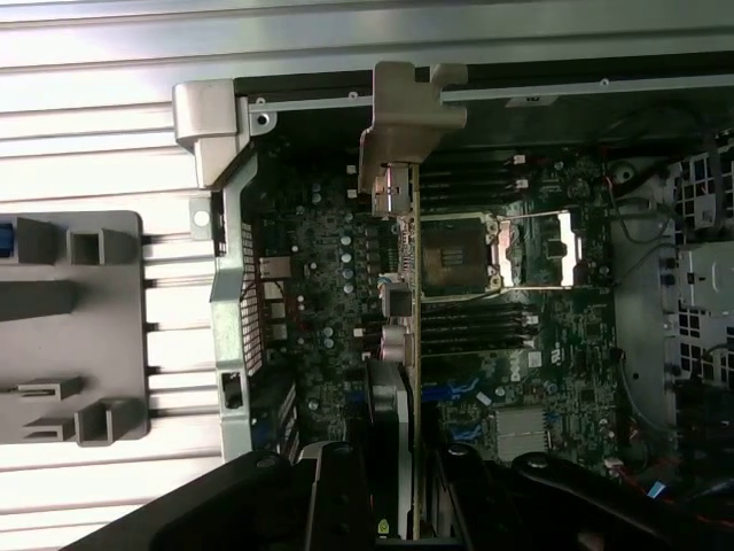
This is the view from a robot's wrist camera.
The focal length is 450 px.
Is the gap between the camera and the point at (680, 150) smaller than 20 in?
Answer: Yep.
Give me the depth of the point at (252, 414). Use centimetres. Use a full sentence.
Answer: The point at (252, 414) is at a depth of 25.5 cm.
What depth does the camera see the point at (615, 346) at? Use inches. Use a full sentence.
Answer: The distance between the lens and the point at (615, 346) is 15.8 in.
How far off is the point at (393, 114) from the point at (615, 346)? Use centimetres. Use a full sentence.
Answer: The real-world distance between the point at (615, 346) and the point at (393, 114) is approximately 37.0 cm.
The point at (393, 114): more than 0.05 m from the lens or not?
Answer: Yep.
